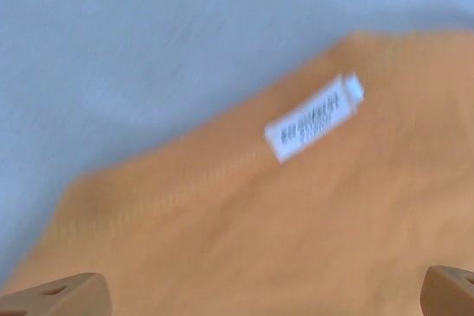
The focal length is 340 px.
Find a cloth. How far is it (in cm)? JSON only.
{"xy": [242, 260], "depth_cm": 14.4}
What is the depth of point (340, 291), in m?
0.156
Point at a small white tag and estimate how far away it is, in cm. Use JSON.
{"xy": [324, 111], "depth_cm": 15.4}
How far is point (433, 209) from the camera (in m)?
0.168
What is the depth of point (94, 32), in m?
0.133
